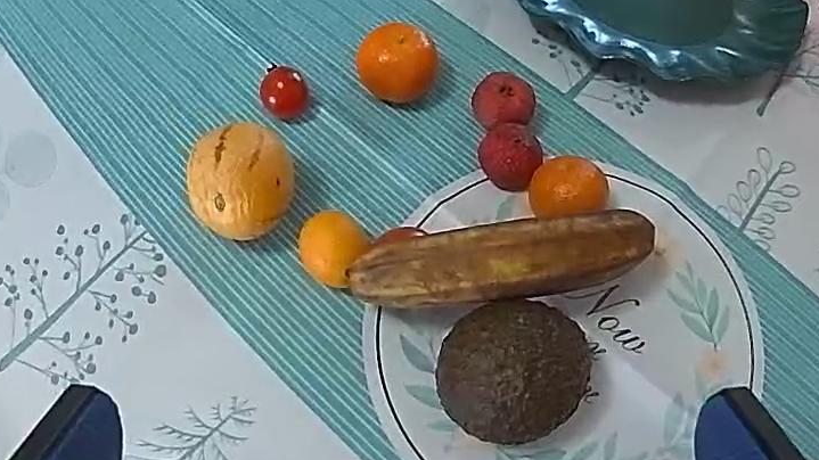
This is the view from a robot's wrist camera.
If the robot picked up the yellow round fruit at pixel (243, 178), which horizontal direction would it need to carry it to reach the brown banana?
right

To get to the yellow round fruit at pixel (243, 178) in this view, which way must the larger orange at pixel (394, 59) slide, left or right?
left

Which way does the yellow round fruit at pixel (243, 178) have to go in the picture to reach the cherry tomato at pixel (287, 96)? Up or down?
up

